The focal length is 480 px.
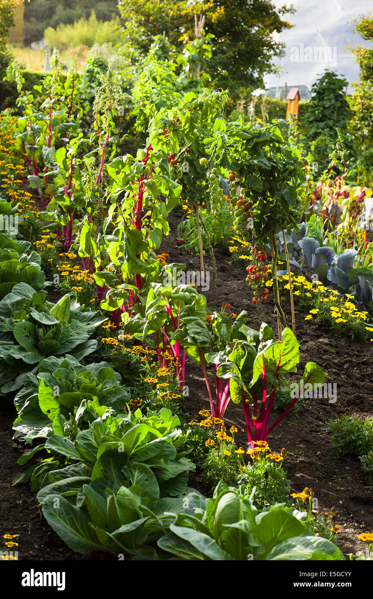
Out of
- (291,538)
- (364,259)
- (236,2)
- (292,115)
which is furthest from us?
(236,2)

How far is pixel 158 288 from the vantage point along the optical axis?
9.07 ft

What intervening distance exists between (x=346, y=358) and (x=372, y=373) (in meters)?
0.22

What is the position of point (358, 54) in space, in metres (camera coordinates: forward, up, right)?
(11.08, 5.63, 3.93)

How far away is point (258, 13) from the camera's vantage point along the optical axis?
432 inches

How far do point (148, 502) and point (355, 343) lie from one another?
8.56 feet

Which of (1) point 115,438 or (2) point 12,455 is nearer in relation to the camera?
(1) point 115,438

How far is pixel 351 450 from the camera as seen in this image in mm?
2611

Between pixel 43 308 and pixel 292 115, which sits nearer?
pixel 43 308

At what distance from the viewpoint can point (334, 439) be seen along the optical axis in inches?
106

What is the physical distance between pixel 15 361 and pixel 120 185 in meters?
1.24

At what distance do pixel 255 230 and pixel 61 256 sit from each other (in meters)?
1.95

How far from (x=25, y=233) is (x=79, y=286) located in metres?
1.17

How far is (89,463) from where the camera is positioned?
202 centimetres

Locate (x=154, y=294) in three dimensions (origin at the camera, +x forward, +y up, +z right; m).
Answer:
(2.79, 0.03, -0.19)

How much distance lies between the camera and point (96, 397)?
2.22 metres

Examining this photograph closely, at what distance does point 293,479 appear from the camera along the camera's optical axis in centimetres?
239

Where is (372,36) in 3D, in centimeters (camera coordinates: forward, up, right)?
(1120, 609, 432)

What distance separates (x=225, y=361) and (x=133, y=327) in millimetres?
691

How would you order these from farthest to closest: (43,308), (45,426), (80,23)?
1. (80,23)
2. (43,308)
3. (45,426)

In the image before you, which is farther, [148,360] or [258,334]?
[148,360]

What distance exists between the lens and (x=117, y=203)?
350cm

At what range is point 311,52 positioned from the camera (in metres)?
6.07
